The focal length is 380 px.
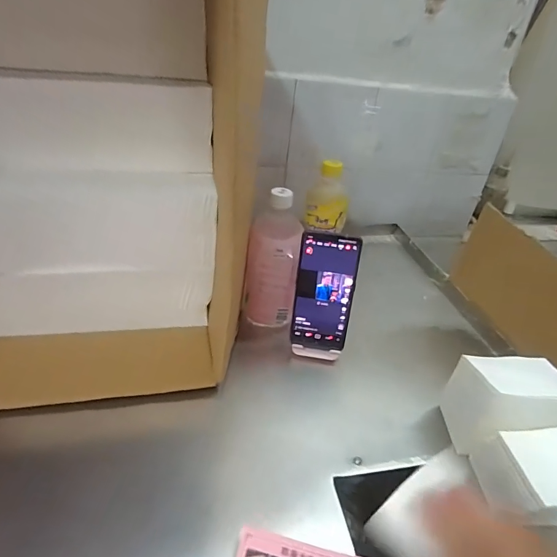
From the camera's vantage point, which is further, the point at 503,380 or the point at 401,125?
the point at 401,125

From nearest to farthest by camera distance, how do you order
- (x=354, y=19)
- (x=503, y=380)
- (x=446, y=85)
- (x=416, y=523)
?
1. (x=416, y=523)
2. (x=503, y=380)
3. (x=354, y=19)
4. (x=446, y=85)

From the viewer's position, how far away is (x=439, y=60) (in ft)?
2.200

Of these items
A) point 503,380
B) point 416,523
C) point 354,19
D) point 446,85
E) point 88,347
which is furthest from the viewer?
point 446,85

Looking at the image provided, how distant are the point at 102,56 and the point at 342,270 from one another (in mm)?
533

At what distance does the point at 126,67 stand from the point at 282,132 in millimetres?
293

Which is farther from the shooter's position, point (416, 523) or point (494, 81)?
point (494, 81)

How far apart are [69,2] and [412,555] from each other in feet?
2.567

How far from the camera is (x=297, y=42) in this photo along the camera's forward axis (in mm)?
623

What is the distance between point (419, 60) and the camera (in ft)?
2.186

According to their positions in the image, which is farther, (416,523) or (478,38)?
(478,38)

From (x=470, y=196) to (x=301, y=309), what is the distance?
561mm

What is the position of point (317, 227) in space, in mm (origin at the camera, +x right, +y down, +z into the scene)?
(60, -79, 581)

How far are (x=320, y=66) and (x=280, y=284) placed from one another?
398 millimetres

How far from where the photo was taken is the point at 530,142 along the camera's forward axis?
4.208 ft

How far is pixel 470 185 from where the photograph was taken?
0.821m

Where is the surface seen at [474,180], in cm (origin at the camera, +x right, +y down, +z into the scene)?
(42.3, -21.2, 81.6)

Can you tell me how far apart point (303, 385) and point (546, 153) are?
47.53 inches

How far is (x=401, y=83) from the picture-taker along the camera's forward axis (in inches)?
26.85

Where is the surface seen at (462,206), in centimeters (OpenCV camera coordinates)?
(41.4, -16.3, 84.8)

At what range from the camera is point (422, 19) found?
2.072ft

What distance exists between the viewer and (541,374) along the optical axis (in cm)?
39.5

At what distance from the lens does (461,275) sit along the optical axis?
0.632 meters
